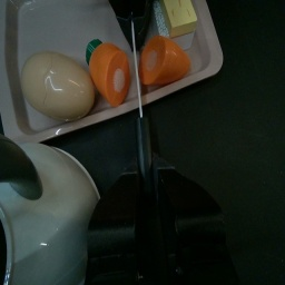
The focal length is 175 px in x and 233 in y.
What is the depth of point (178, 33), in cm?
17.4
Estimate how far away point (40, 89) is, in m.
0.144
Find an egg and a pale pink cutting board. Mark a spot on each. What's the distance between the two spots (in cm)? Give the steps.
Egg: pixel (59, 86), depth: about 14.5 cm
Pale pink cutting board: pixel (33, 28), depth: about 19.7 cm
Difference in the image plane: about 8.3 cm
Depth difference = 19.7 - 14.5 = 5.2 cm
Distance = sqrt(difference in the image plane^2 + depth difference^2) = sqrt(8.3^2 + 5.2^2) = 9.8 cm
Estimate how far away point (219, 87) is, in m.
0.186
